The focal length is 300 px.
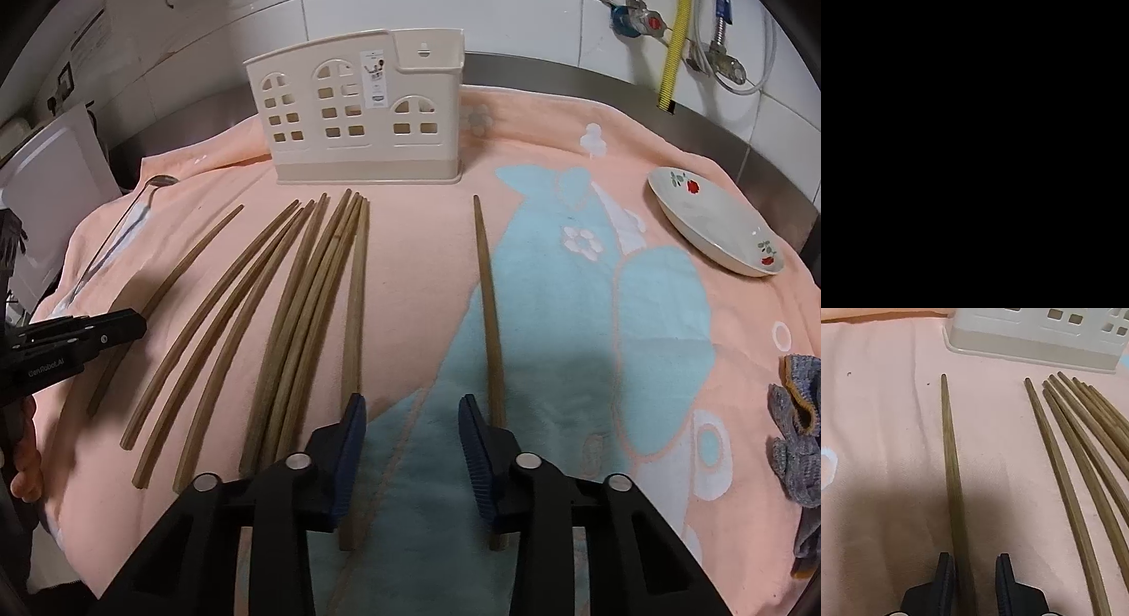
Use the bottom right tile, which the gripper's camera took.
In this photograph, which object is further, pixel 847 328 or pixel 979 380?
pixel 847 328

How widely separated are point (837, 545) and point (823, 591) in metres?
0.023

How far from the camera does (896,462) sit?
0.160 meters

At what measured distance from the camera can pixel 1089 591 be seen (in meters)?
0.130

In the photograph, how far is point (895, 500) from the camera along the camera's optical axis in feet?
0.472

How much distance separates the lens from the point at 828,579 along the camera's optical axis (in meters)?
0.110

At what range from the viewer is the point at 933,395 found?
8.12 inches

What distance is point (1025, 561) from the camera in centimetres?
13.6

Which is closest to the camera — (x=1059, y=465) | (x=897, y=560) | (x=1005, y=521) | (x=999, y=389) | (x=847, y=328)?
(x=897, y=560)

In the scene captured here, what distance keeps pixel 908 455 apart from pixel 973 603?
0.088 meters

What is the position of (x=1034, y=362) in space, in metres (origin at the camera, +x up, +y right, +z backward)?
(0.095, 0.056, -0.271)

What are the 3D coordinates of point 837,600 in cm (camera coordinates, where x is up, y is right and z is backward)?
(-5.6, -5.7, -10.5)

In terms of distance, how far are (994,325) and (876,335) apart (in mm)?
110

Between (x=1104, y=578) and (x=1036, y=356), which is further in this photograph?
(x=1036, y=356)

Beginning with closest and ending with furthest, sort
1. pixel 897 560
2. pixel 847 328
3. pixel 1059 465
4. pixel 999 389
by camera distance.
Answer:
1. pixel 897 560
2. pixel 1059 465
3. pixel 999 389
4. pixel 847 328

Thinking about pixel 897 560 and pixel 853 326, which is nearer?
pixel 897 560

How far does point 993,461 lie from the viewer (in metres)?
0.175

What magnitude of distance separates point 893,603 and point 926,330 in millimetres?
254

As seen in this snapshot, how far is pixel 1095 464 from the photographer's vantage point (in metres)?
0.191

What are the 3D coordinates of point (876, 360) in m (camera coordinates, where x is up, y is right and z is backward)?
(0.084, -0.080, -0.226)

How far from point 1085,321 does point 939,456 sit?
0.642 feet

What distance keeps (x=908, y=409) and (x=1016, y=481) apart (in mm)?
84

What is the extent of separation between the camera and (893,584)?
0.379 ft
